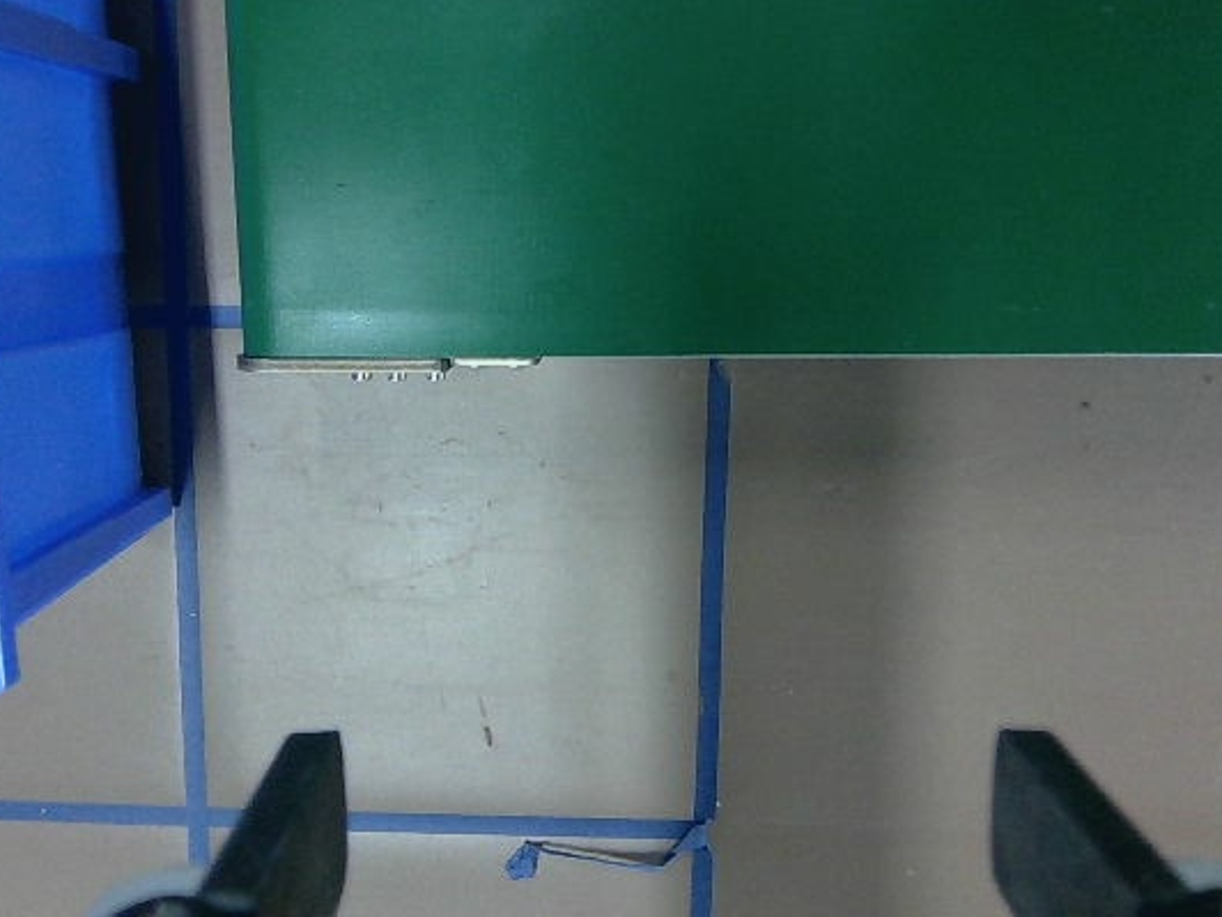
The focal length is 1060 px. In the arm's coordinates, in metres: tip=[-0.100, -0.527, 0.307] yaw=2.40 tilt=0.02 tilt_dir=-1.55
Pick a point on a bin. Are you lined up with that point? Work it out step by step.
Bin: at (31, 274)
Going straight down, the gripper lands at: (642, 431)
Offset right in the picture ~ -0.221 m
Offset up in the picture ~ 0.074 m
Picture right, in the arm's axes = (cos(yaw), sin(yaw)) = (cos(2.40), sin(2.40)) = (-0.737, 0.675)
Picture up, in the arm's axes = (-sin(yaw), cos(yaw)) = (-0.675, -0.737)
Move = offset right * picture right + offset up * picture up = -0.221 * (-0.737, 0.675) + 0.074 * (-0.675, -0.737) = (0.113, -0.204) m
New position = tip + move = (-0.100, -0.527) + (0.113, -0.204) = (0.013, -0.731) m
Length of the move = sqrt(0.113**2 + (-0.204)**2) = 0.233 m
Lined up (within 0.02 m)? 0.233 >= 0.02, so no
